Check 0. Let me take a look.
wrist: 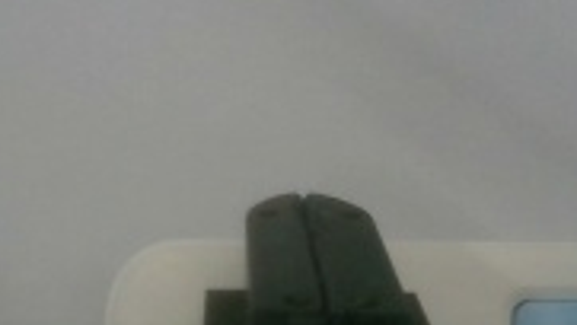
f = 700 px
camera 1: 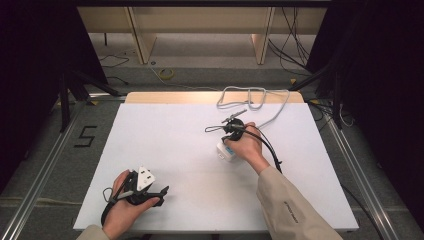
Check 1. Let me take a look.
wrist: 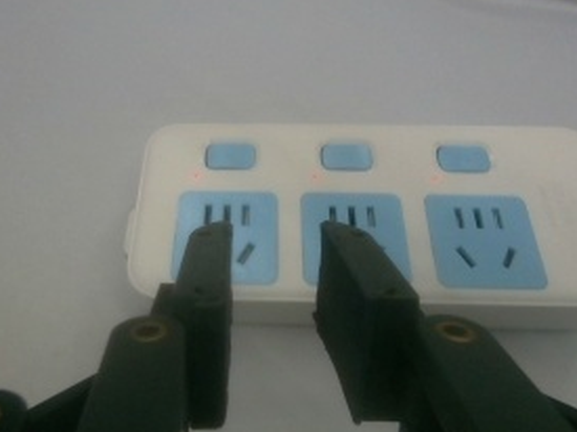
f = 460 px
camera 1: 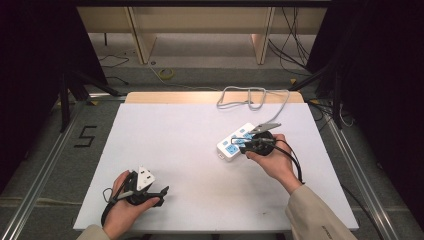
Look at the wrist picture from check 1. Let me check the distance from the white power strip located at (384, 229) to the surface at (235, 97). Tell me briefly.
~10.6 cm
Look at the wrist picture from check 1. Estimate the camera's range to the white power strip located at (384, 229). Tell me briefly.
15.6 cm or so.
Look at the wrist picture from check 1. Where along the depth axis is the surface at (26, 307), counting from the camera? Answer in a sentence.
The camera is 16.2 cm from the surface at (26, 307).
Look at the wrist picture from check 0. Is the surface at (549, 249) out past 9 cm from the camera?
Yes
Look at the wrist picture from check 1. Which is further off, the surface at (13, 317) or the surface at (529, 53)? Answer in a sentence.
I'd go with the surface at (529, 53).
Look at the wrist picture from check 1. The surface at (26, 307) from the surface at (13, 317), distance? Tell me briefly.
About 0.6 cm.
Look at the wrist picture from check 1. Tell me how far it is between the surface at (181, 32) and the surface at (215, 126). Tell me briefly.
roughly 9.6 cm
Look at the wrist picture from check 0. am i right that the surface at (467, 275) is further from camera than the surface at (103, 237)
No
